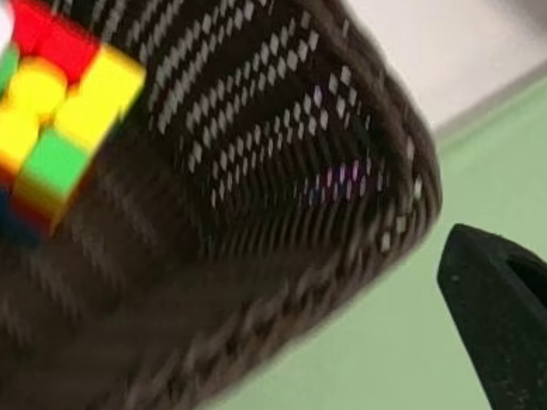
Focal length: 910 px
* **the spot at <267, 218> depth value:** 34 cm
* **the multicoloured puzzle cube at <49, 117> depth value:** 30 cm
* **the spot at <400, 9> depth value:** 47 cm
